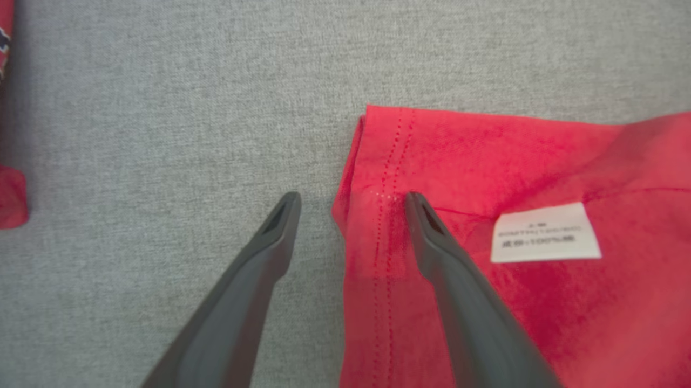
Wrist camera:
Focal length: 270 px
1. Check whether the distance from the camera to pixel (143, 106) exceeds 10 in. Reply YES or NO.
NO
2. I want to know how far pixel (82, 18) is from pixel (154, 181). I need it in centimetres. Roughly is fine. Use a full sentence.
distance from pixel (82, 18) to pixel (154, 181) is roughly 9 cm
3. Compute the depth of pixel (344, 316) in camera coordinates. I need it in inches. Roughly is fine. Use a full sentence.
The distance between the lens and pixel (344, 316) is 4 in.
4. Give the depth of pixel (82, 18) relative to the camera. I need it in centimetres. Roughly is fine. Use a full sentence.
The distance between the lens and pixel (82, 18) is 11 cm.
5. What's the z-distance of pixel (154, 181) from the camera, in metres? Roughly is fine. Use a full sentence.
In camera coordinates, pixel (154, 181) has a depth of 0.11 m.
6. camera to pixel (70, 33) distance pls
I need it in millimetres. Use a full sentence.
From the viewpoint of this photo, pixel (70, 33) is 112 mm away.
